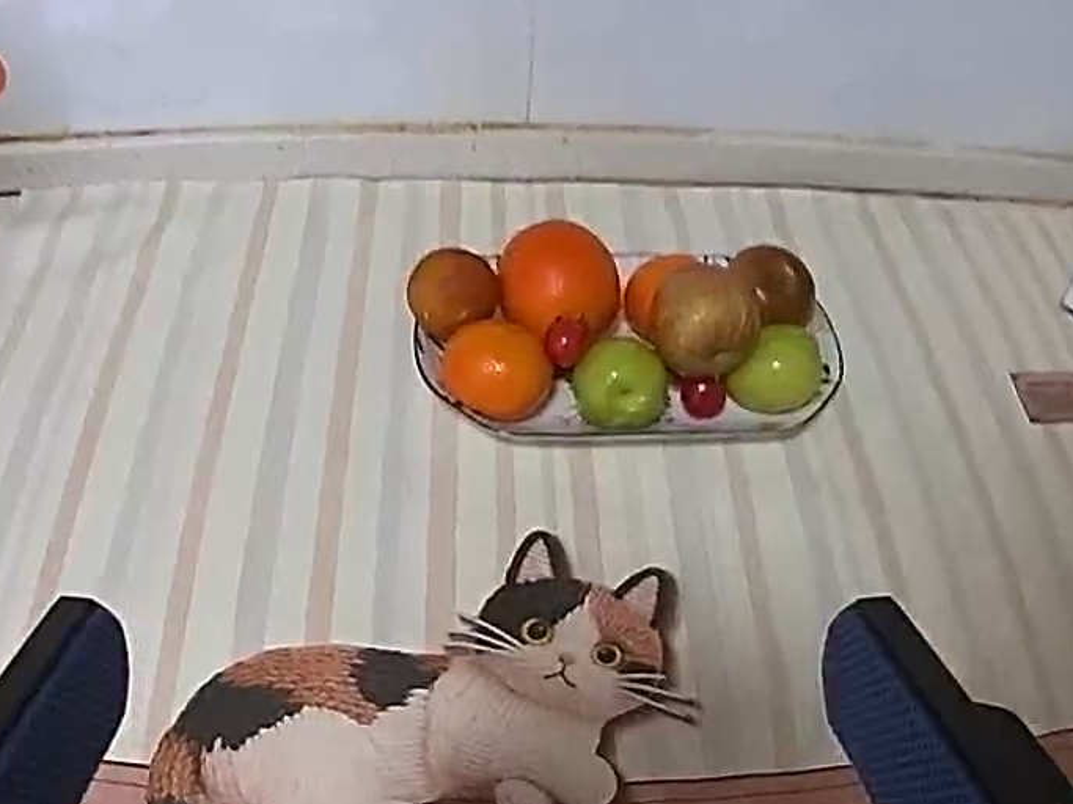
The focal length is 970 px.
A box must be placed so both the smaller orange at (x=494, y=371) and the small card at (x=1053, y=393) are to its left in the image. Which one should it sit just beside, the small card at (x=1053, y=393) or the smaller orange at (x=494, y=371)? the small card
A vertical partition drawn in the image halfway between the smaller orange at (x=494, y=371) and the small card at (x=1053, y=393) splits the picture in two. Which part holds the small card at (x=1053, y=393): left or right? right
